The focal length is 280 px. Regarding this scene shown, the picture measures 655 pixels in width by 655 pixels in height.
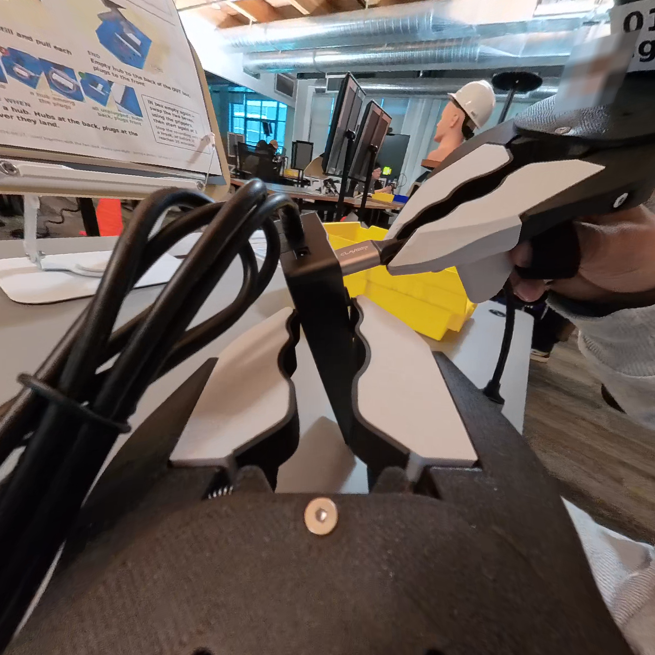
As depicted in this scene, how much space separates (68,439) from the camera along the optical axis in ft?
0.184

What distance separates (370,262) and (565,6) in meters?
5.079

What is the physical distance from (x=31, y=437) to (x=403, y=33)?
19.052ft

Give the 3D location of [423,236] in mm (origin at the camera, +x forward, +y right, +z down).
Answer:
(128, 44, -42)

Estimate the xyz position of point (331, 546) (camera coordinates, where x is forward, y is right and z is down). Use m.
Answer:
(0.047, 0.001, 0.036)

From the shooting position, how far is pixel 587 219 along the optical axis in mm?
152

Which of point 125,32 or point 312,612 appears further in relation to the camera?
point 125,32

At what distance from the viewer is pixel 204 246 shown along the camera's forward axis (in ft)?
0.214

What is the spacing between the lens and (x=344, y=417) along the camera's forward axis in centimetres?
16.5

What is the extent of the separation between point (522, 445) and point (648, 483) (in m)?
1.848

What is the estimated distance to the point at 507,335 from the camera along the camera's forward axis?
0.734ft

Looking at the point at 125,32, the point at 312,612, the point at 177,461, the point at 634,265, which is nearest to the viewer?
the point at 312,612

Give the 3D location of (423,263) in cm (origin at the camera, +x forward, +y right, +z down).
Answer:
(13.0, 4.5, -3.0)

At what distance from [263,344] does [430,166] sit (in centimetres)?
184.7

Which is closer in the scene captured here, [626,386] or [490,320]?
[626,386]

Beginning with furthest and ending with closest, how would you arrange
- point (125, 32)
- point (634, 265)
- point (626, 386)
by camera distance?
point (125, 32) → point (626, 386) → point (634, 265)

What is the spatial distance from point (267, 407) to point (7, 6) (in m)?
0.452

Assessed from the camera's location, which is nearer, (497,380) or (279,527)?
(279,527)

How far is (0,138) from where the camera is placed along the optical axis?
24.4 cm

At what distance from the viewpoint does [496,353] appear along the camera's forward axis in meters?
0.404

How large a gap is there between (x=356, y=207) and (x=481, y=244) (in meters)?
3.550

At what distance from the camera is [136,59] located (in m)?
0.334

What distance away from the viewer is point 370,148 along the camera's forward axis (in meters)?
1.375
